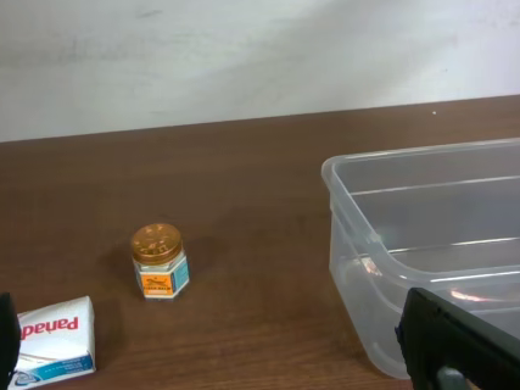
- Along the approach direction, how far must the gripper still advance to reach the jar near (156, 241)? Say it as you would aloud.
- Seventeen centimetres.
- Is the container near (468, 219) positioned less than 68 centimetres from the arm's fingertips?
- Yep.
